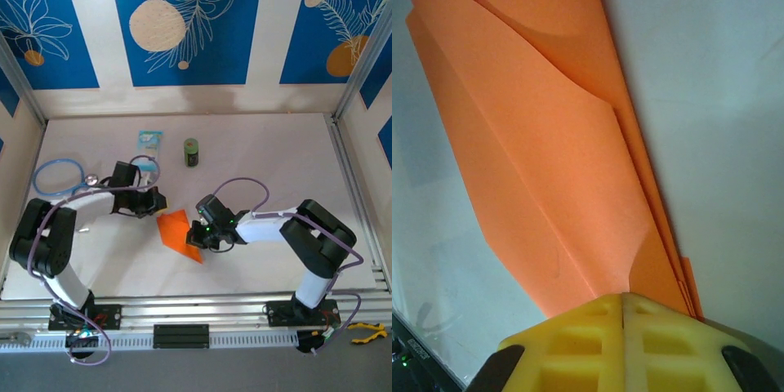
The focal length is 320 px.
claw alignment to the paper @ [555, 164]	Left 2 cm, up 4 cm.
